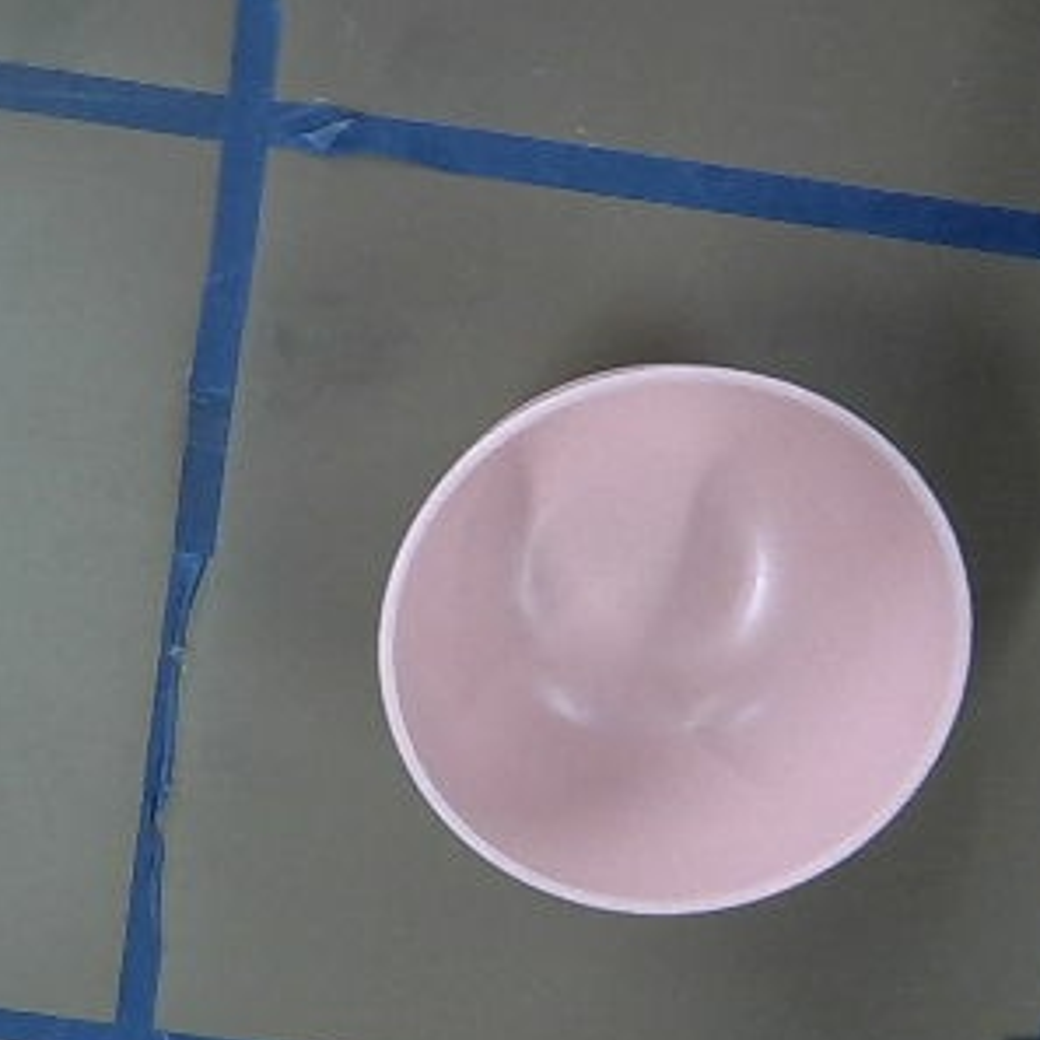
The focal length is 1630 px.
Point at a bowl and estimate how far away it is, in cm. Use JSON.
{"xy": [681, 604], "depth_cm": 38.0}
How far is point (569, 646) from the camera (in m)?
0.382
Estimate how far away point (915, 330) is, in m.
0.364
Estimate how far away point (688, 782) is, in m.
0.371
